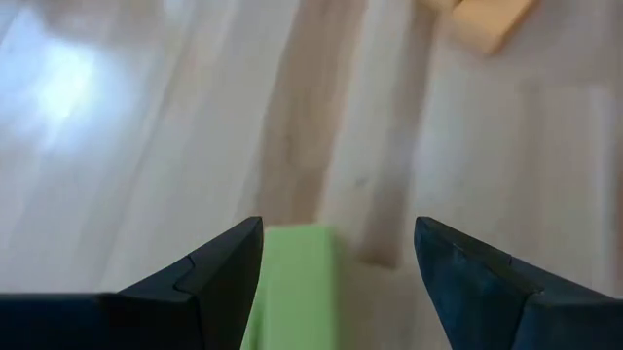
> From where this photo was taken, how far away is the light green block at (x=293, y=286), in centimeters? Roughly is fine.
15
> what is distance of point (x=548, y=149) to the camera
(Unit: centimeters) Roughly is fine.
15
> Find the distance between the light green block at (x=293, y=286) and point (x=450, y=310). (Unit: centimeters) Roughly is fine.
8
